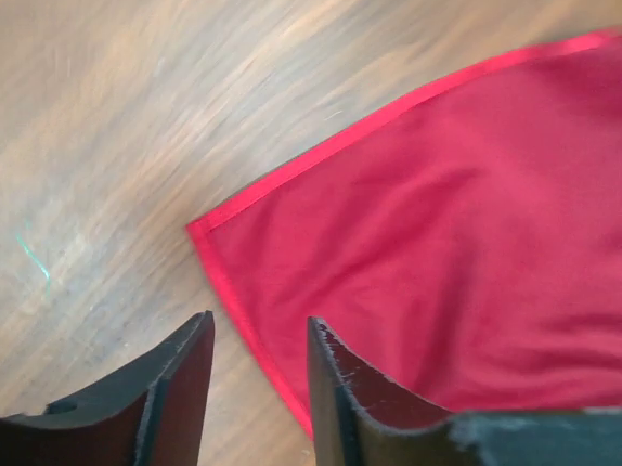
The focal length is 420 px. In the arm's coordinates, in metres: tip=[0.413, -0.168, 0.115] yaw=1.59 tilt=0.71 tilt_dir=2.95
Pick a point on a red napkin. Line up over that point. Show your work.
Red napkin: pixel (450, 229)
Where the gripper would land: (235, 273)
Gap right in the picture ≈ 0.137 m
Gap up in the picture ≈ 0.023 m
Picture right, in the arm's axes = (cos(yaw), sin(yaw)) = (cos(1.59), sin(1.59)) = (-0.019, 1.000)
Picture up, in the arm's axes = (-sin(yaw), cos(yaw)) = (-1.000, -0.019)
Move = gap right × picture right + gap up × picture up = 0.137 × (-0.019, 1.000) + 0.023 × (-1.000, -0.019) = (-0.026, 0.137) m
Goal = tip + move = (0.413, -0.168) + (-0.026, 0.137) = (0.387, -0.031) m
Length of the move = √((-0.026)² + 0.137²) = 0.139 m
Lined up to begin with (within 0.02 m)? 0.139 ≥ 0.02, so no
